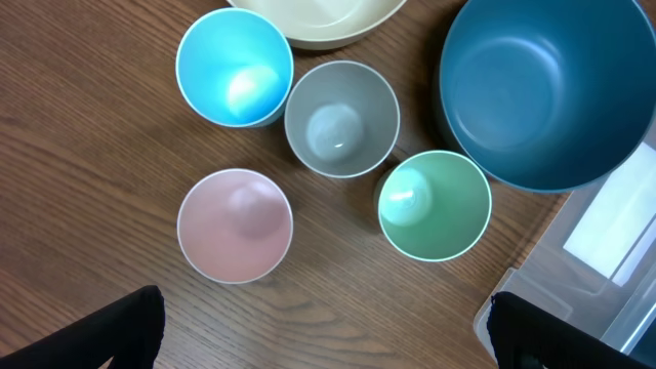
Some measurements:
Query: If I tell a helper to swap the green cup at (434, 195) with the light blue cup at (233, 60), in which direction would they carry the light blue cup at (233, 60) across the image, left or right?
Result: right
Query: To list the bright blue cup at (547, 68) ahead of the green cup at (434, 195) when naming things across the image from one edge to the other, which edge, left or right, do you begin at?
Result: right
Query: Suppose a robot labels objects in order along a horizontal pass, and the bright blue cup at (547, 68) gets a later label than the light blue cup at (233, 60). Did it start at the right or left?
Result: left
